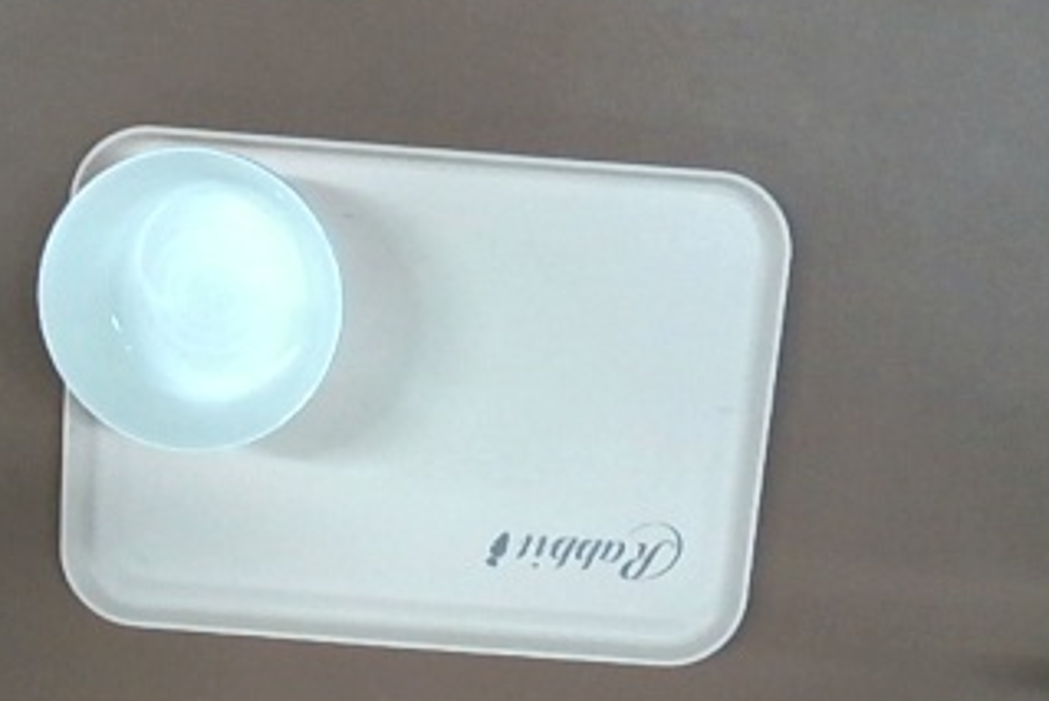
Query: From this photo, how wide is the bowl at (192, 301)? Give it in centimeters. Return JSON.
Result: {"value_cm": 11.9}
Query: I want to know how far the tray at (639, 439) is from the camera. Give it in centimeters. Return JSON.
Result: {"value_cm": 56.4}
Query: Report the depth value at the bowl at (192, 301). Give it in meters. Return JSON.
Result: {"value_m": 0.541}
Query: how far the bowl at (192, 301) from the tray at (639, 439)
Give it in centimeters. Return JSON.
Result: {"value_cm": 20.4}
